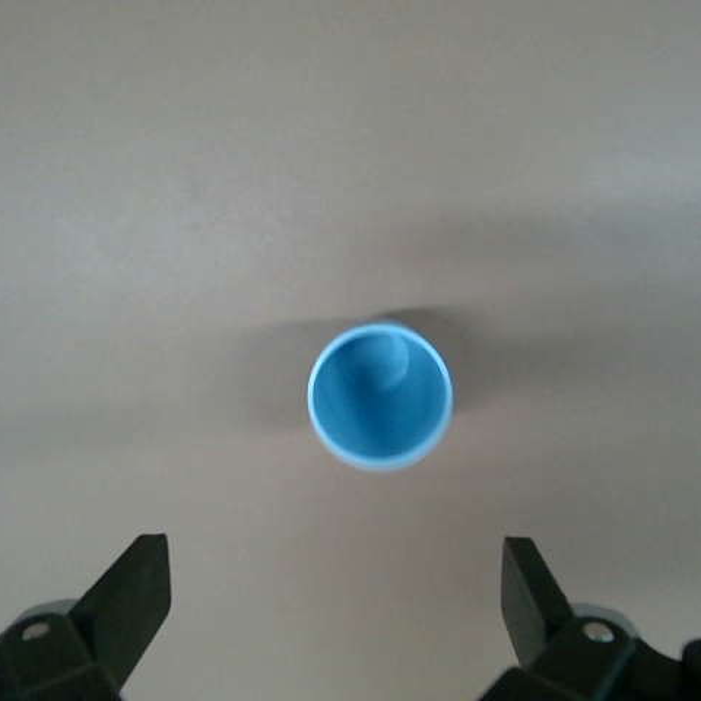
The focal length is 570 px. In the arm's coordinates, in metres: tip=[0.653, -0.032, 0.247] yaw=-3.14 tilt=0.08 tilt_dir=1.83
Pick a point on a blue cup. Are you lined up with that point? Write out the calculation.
Blue cup: pixel (381, 395)
Going straight down, the gripper lands at: (350, 391)
Offset right in the image ≈ 0.023 m
Offset up in the image ≈ -0.003 m
Image right, in the arm's axes = (cos(yaw), sin(yaw)) = (cos(-3.14), sin(-3.14)) = (-1.000, -0.002)
Image up, in the arm's axes = (-sin(yaw), cos(yaw)) = (0.002, -1.000)
Move = offset right · image right + offset up · image up = 0.023 · (-1.000, -0.002) + (-0.003) · (0.002, -1.000) = (-0.023, 0.003) m
Target = tip + move = (0.653, -0.032) + (-0.023, 0.003) = (0.630, -0.029) m
Length of the move = √((-0.023)² + 0.003²) = 0.023 m
Lined up (within 0.02 m)? 0.023 ≥ 0.02, so no
